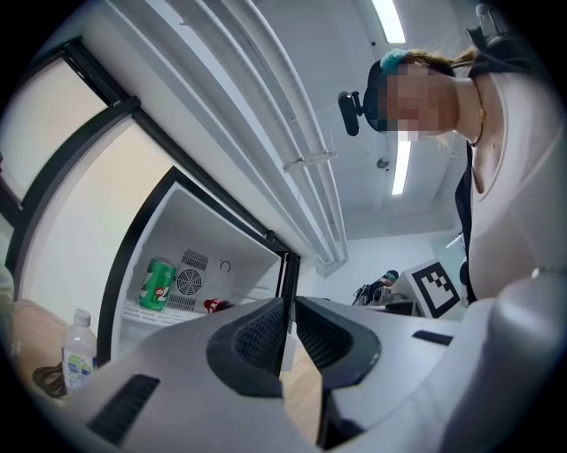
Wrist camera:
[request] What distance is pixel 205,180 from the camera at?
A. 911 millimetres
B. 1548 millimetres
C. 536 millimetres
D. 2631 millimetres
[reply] A
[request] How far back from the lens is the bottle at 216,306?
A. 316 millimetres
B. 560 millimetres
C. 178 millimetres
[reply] A
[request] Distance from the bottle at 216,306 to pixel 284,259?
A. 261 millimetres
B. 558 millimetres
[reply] A
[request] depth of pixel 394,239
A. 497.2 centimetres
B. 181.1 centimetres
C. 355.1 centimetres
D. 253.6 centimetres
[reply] D
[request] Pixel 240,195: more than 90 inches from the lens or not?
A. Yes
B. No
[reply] B
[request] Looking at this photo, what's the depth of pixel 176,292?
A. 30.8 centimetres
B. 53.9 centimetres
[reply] A
